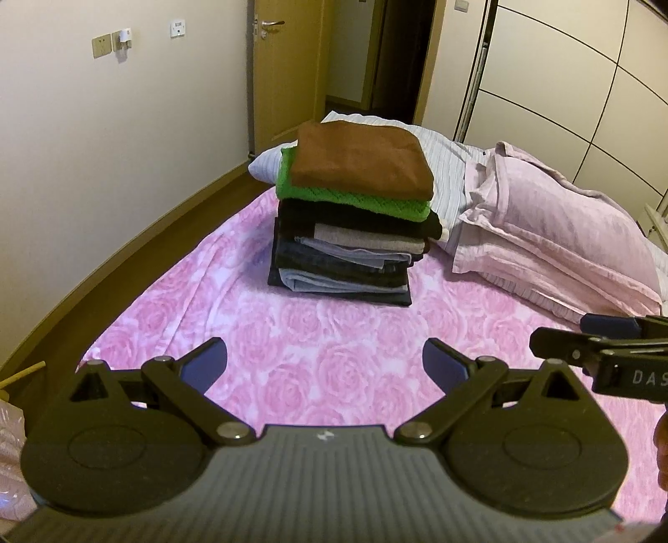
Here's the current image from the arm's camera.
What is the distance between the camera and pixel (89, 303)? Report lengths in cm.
114.1
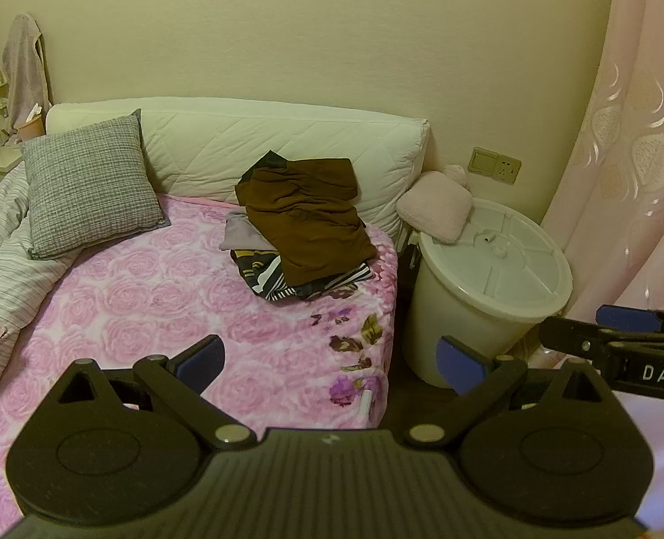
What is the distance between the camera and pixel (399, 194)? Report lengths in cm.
88.8
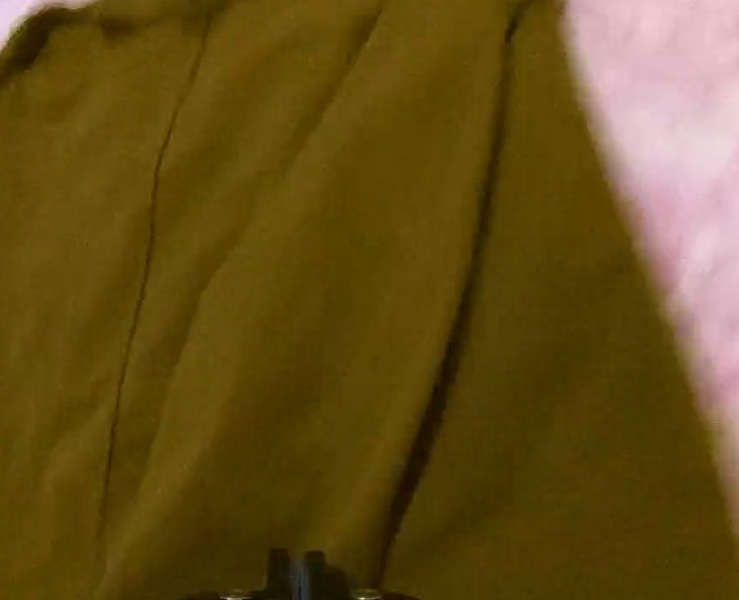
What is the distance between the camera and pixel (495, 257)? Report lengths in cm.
23.0
